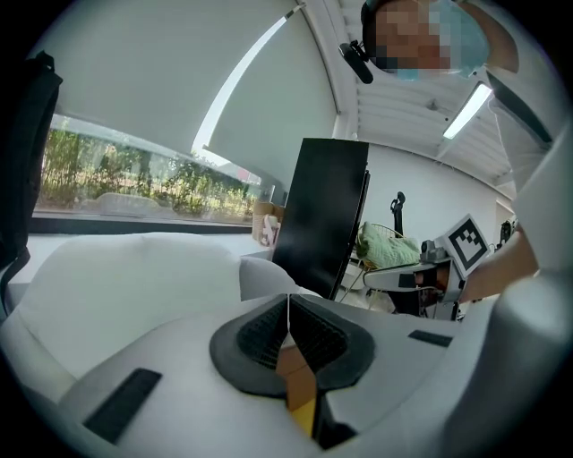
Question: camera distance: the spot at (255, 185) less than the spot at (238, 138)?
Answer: No.

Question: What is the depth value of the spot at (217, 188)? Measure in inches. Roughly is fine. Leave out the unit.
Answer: 30

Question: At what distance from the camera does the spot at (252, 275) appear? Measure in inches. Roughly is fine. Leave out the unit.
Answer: 15

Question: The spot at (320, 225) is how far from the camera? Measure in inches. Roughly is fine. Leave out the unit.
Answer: 25

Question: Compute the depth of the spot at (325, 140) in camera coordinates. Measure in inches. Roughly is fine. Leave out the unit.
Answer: 24

